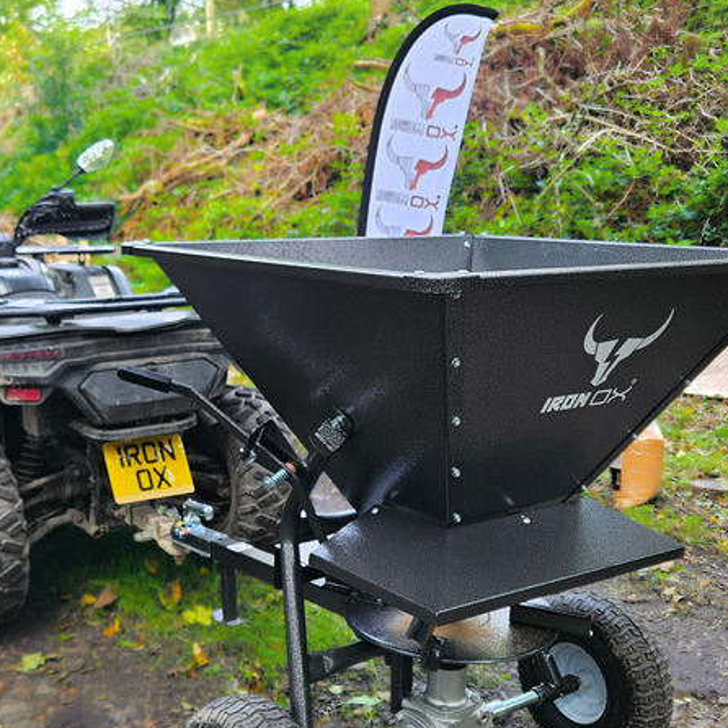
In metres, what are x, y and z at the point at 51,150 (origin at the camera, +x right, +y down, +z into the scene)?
(-6.28, -4.27, 18.10)

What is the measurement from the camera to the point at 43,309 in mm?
3508

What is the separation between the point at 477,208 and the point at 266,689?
6450mm

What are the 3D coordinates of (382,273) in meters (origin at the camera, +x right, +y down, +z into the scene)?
(0.04, -0.18, 1.85)

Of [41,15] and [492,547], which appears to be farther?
[41,15]

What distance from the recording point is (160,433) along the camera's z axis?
3.47m

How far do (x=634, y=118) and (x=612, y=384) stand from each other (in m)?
6.67

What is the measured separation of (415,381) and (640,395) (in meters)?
0.73

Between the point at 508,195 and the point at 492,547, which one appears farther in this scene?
the point at 508,195

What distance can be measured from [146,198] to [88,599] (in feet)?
33.3

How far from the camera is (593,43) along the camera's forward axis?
30.1 feet

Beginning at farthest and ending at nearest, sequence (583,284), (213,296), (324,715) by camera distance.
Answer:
1. (324,715)
2. (213,296)
3. (583,284)

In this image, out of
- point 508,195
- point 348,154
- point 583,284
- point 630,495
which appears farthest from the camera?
point 348,154

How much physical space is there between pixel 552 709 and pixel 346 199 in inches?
302

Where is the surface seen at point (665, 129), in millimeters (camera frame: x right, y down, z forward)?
(2641, -2053, 8139)

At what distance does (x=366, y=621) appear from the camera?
8.12ft

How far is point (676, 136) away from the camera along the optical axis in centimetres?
807

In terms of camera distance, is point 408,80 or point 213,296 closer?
point 213,296

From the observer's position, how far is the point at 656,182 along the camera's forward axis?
7.92 meters

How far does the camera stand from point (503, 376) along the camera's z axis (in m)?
2.03

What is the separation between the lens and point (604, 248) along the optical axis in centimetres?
291

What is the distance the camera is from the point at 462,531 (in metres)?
2.28

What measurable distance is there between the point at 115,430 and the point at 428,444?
5.40ft
